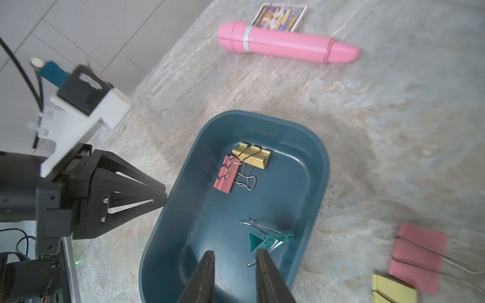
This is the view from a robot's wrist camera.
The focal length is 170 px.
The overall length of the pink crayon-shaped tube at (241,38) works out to 23.1cm.
